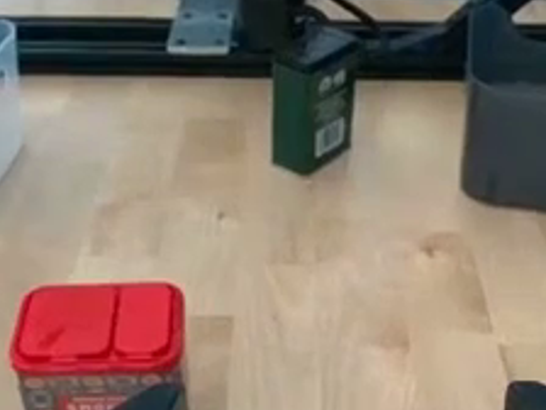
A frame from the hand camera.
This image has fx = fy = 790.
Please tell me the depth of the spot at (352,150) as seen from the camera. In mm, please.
570 mm
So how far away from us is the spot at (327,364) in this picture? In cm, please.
39.6 cm
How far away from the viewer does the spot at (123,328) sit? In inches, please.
11.8 in
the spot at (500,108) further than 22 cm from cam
Yep
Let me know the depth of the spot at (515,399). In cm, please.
10.1 cm
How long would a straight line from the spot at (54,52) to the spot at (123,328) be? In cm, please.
41.2 cm
